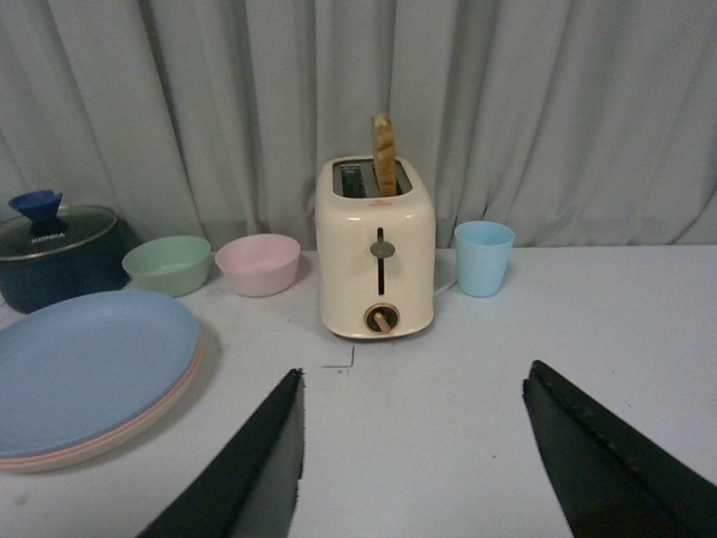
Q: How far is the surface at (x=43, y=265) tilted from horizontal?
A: 88 deg
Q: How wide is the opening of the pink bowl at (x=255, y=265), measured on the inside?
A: 113 mm
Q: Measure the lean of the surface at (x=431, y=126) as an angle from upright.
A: 4 deg
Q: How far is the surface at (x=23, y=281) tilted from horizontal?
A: 86 deg
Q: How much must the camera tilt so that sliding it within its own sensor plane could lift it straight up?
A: 29 deg
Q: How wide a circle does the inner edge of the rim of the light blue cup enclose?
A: 68 mm
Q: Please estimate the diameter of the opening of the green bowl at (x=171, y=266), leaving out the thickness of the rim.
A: 112 mm
